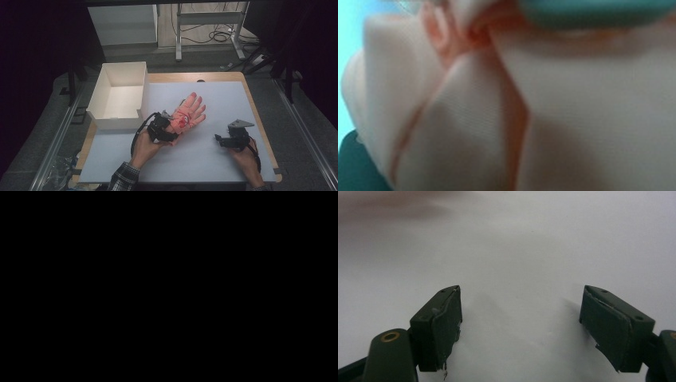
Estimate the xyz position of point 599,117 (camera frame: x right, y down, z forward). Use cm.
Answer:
(1.5, 0.4, 5.2)

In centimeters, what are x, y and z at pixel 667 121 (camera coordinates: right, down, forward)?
(2.6, 0.4, 5.2)

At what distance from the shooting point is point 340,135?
15.1cm

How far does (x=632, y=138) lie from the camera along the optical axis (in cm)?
5.2

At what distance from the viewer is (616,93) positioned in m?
0.052

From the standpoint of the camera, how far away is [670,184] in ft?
0.170

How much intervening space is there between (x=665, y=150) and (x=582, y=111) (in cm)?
1.5

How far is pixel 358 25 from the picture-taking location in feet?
0.550

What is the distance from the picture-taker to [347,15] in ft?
0.554

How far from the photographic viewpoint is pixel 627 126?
5.2 cm

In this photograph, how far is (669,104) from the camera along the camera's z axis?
5.2 cm

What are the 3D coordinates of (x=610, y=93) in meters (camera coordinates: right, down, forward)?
(0.016, 0.000, 0.052)

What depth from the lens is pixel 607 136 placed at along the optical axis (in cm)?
5.2
